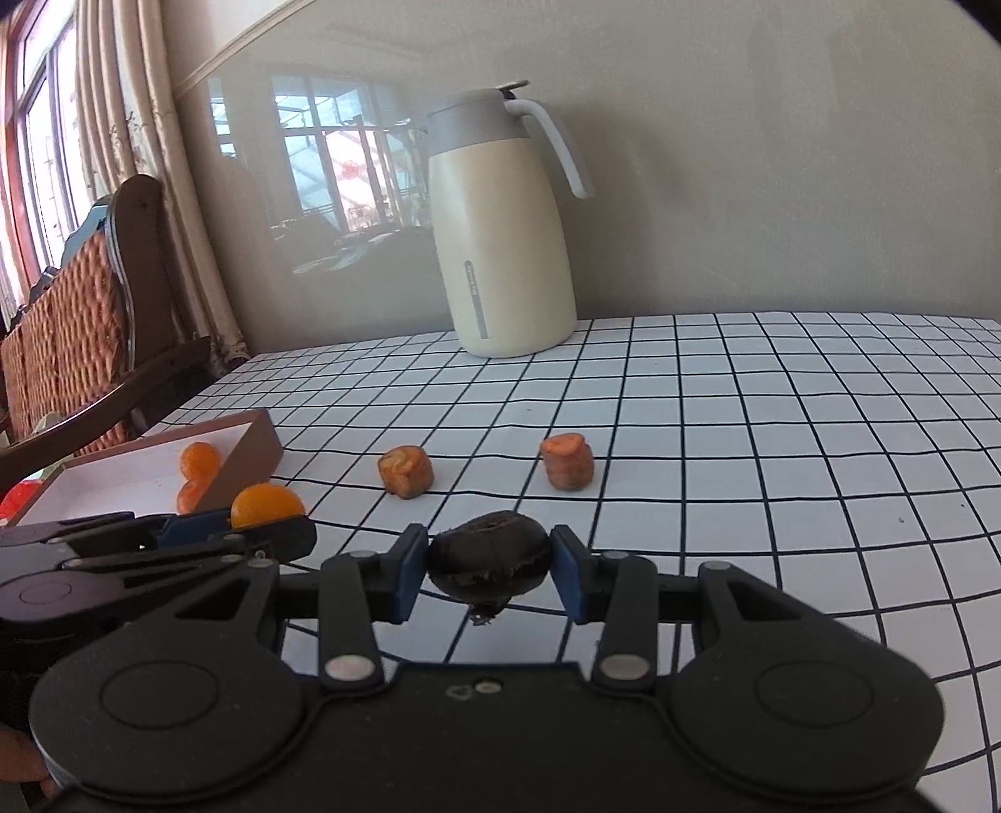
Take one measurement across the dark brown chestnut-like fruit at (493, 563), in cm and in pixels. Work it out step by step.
Actual span ≈ 2.6 cm
Endpoints: (468, 521), (513, 597)
Span in pixels = √((513 − 468)² + (597 − 521)²) = 88 px
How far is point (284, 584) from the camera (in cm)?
8.5
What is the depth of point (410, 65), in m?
0.45
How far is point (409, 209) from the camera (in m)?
0.56
